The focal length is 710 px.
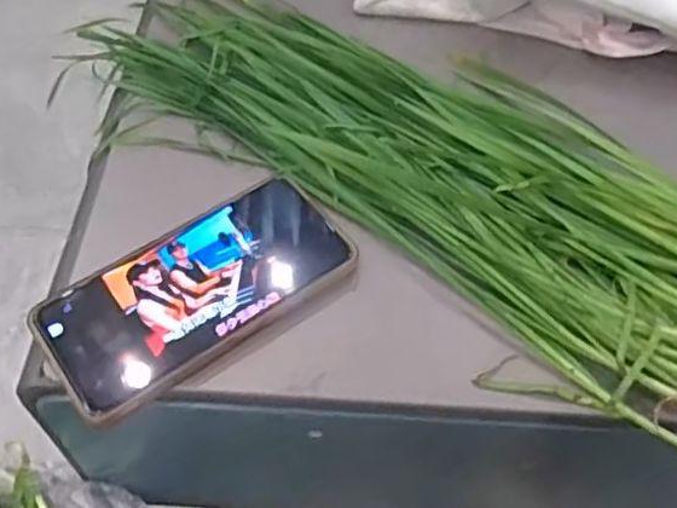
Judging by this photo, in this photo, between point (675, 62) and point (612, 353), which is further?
point (675, 62)

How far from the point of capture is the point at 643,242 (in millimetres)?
394

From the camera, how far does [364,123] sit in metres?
0.443

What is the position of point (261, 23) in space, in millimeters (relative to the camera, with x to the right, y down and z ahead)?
(-55, -165, 506)

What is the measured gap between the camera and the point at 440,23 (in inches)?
21.02

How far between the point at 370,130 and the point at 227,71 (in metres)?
0.110

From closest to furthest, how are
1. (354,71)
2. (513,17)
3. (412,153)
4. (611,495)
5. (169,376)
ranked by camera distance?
(169,376) < (412,153) < (354,71) < (513,17) < (611,495)

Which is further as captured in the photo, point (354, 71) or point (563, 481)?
point (563, 481)

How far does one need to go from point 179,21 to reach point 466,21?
21.3 centimetres

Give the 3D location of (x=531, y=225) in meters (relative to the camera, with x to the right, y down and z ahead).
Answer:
(0.109, -0.016, 0.401)

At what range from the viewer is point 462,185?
0.417 meters

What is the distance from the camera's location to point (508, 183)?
0.420 m

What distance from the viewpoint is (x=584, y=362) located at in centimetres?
36.5

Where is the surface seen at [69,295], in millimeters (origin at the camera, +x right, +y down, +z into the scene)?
(-142, 22, 371)

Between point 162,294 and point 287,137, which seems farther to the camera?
point 287,137

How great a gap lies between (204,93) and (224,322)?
17.5cm

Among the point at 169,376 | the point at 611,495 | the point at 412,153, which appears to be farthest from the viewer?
the point at 611,495

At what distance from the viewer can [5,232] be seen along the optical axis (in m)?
0.925

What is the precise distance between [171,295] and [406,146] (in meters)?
0.168

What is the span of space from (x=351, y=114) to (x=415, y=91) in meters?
0.049

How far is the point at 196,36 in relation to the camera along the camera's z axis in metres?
0.499

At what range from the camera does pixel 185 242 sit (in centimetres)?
39.2
